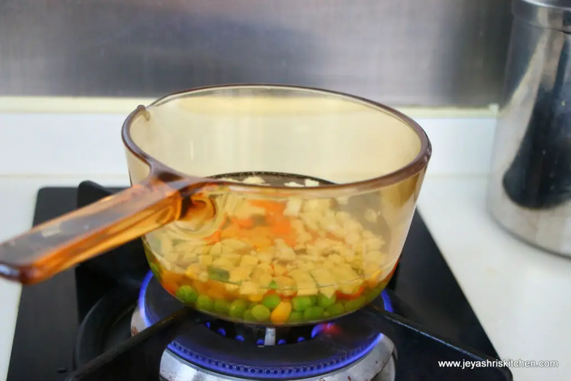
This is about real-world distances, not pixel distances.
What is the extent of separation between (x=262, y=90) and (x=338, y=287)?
0.67ft

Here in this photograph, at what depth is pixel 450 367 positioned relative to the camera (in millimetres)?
415

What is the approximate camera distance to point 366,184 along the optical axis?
0.35 m

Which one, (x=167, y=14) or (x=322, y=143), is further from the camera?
(x=167, y=14)

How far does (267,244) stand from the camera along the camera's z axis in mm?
381

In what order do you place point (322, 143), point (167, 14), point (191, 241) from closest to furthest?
1. point (191, 241)
2. point (322, 143)
3. point (167, 14)

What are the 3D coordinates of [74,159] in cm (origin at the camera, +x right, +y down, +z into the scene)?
(-25, -4, 70)

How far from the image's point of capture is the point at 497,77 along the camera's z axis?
75 cm

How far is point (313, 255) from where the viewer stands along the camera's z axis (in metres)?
0.39

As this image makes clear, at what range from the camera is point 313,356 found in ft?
1.30

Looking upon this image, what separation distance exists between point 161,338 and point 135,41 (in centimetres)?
40

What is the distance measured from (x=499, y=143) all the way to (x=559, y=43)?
13 centimetres

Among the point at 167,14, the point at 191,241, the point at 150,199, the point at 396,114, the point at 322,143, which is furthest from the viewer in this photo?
the point at 167,14

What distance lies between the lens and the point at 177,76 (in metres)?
0.70

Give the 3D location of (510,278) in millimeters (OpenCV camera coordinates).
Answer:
(216, 84, 574)

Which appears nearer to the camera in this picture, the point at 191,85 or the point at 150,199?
the point at 150,199

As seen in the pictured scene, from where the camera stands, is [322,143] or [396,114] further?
[322,143]

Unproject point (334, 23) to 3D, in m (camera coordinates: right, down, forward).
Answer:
(0.06, -0.19, 0.69)

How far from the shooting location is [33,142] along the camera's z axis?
27.2 inches

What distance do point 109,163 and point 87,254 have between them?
45 cm

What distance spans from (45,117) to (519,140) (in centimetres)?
52

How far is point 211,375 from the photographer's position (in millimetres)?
386

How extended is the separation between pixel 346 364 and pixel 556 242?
0.31 meters
